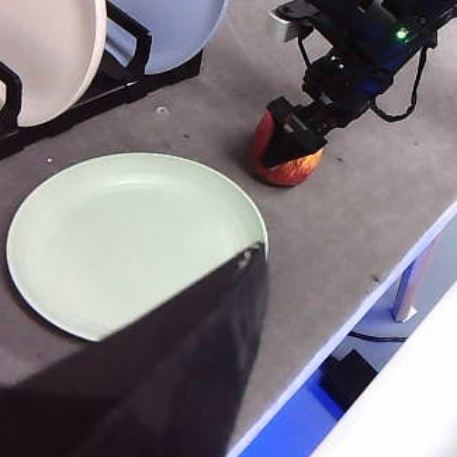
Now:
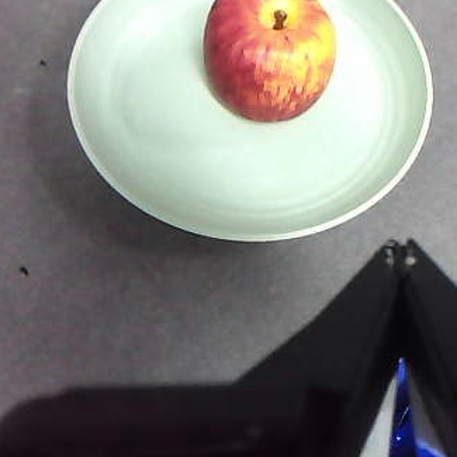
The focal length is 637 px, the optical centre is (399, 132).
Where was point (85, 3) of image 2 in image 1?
[5, 204]
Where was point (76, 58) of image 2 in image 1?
[10, 238]
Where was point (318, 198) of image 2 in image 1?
hidden
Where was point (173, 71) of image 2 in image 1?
[78, 244]
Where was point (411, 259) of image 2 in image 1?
on the gripper
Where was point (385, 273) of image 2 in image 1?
on the gripper
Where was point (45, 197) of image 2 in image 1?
out of view
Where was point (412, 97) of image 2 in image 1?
hidden
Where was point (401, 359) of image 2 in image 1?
on the gripper
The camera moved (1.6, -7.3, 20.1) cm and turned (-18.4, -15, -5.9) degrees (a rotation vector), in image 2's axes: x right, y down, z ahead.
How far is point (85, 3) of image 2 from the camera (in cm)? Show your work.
Same point in image 1: (5, 204)
Lens distortion: small
With the camera's turn undone = (5, 204) rotated by (18.4, 15, 5.9) degrees = (207, -30)
Shift in x = 207 − 85 = 122 px
Pixels from centre = 207 − 399 = -192 px
Depth = (focal length × move right − pixels from centre × move ahead) / shift = (637 × 1.6 − (-192) × 20.1) / 122 = (1019.2 − (-3859.2)) / 122 = 4878.4 / 122 = 40.0 cm
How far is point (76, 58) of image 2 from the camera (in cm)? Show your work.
Same point in image 1: (10, 238)
Lens distortion: small
With the camera's turn undone = (10, 238) rotated by (18.4, 15, 5.9) degrees = (212, 2)
Shift in x = 212 − 76 = 136 px
Pixels from centre = 212 − 399 = -187 px
Depth = (focal length × move right − pixels from centre × move ahead) / shift = (637 × 1.6 − (-187) × 20.1) / 136 = (1019.2 − (-3758.7)) / 136 = 4777.9 / 136 = 35.1 cm
